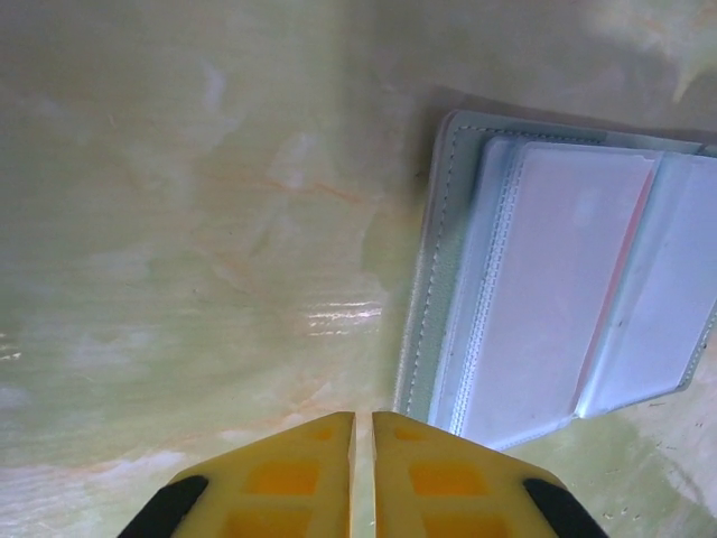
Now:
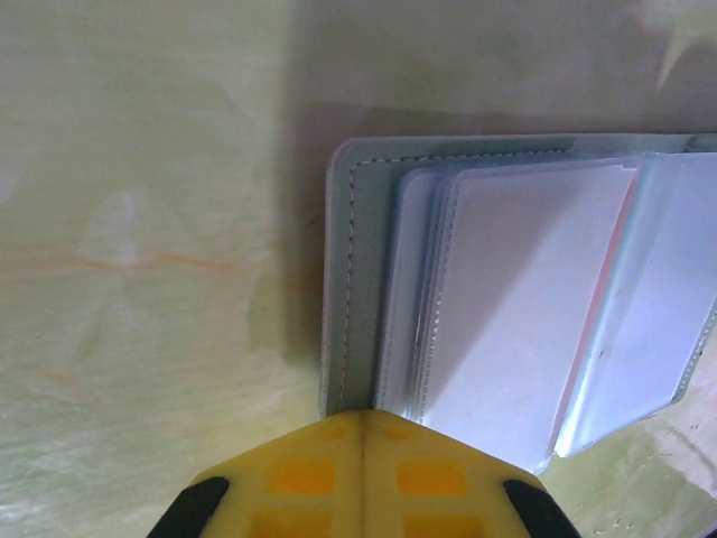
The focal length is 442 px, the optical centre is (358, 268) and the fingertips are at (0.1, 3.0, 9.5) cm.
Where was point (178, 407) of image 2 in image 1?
[304, 309]
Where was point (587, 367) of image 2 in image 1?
[607, 334]
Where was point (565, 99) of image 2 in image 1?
[603, 105]
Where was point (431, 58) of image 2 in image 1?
[512, 63]
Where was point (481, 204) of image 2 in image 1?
[539, 170]
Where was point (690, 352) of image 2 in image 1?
[695, 343]
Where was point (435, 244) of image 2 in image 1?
[504, 196]
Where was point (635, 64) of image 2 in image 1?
[658, 84]
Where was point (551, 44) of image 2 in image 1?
[596, 61]
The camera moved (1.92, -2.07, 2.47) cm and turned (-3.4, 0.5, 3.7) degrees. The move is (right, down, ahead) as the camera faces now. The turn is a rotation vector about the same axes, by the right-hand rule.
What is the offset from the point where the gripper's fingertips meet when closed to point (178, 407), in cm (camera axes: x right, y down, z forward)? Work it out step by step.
Match in image 1: (304, 309)
Lens distortion: small
With the camera's turn undone = (304, 309) rotated by (3.4, -0.5, -3.7) degrees = (302, 286)
Shift in x = 302 - 178 = 124 px
Pixels from centre = 302 - 358 = -56 px
Depth = (focal length * move right - pixels from centre * move ahead) / shift = (442 * 1.92 - (-56) * 2.47) / 124 = (848.64 - (-138.32)) / 124 = 986.96 / 124 = 8.0 cm
Right of the camera = (x - centre x) * depth / focal length = (178 - 358) * 8.0 / 442 = -3.3 cm
Down from the camera = (y - centre y) * depth / focal length = (407 - 268) * 8.0 / 442 = 2.5 cm
Offset = (right, down, depth) - fingertips = (-3.3, 2.5, 8.0) - (0.1, 3.0, 9.5) = (-3.4, -0.5, -1.5) cm
Would closing now pinch that exact spot? maybe
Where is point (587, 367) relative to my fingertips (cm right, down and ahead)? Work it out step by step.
Match in image 1: (607, 334)
Lens distortion: small
With the camera's turn undone = (607, 334) rotated by (3.4, -0.5, -3.7) degrees = (603, 291)
Shift in y = 291 - 367 = -76 px
Pixels from centre = 291 - 268 = 23 px
Depth = (focal length * move down - pixels from centre * move ahead) / shift = (442 * (-2.07) - 23 * 2.47) / (-76) = (-914.94 - 56.81) / (-76) = -971.75 / (-76) = 12.8 cm
Right of the camera = (x - centre x) * depth / focal length = (587 - 358) * 12.8 / 442 = 6.6 cm
Down from the camera = (y - centre y) * depth / focal length = (367 - 268) * 12.8 / 442 = 2.9 cm
Offset = (right, down, depth) - fingertips = (6.6, 2.9, 12.8) - (0.1, 3.0, 9.5) = (6.5, -0.1, 3.3) cm
Would closing now pinch that exact spot? no
